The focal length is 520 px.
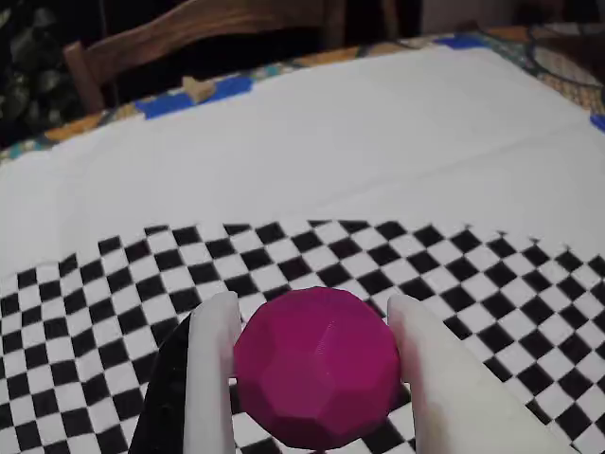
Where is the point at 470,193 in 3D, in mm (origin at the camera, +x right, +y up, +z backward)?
(139, 28, -414)

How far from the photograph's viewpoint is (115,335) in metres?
0.31

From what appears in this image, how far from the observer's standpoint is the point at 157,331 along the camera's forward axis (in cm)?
31.1

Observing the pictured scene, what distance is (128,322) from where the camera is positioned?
318mm

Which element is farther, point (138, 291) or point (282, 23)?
point (282, 23)

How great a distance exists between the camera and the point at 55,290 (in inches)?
13.60

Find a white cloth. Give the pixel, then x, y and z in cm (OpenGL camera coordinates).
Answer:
[331,142], at (2.7, 7.8, -47.8)

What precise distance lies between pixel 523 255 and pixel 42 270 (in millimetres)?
372

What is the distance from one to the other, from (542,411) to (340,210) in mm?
220

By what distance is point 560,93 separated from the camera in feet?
1.86

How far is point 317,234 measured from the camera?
38.6cm

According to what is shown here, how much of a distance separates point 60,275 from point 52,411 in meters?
0.12

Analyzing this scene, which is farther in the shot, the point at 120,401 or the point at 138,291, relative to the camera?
the point at 138,291

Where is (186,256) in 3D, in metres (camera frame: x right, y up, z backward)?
(-0.083, -0.021, -0.364)

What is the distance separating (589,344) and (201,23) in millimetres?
567

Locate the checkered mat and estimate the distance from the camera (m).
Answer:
(112, 302), 0.333 m

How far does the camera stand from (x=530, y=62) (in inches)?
25.15

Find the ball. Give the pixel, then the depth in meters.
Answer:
[315, 370], 0.090 meters

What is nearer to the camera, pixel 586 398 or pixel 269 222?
pixel 586 398

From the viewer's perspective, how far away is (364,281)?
346mm
